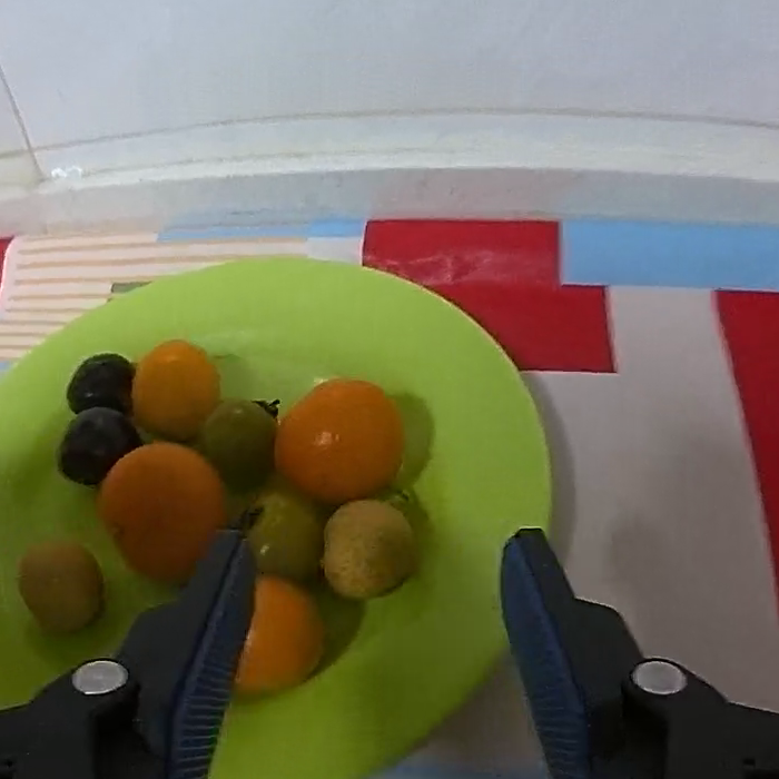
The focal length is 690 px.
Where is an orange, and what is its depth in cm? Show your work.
Location: (339, 443)
Endpoints: (277, 430), (402, 451)
Apparent size = sqrt((402 - 277)^2 + (451 - 430)^2) = 127 px
Physical size: about 3.7 cm
Depth = focal length * physical size / apparent size = 690 * 3.7 / 127 = 20.1 cm
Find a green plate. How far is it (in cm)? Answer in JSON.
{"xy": [289, 323], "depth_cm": 26.5}
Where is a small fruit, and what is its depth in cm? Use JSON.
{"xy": [284, 644], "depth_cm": 15.7}
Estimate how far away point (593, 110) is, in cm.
26.8
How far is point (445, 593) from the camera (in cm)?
17.6
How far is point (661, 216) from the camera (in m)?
0.277
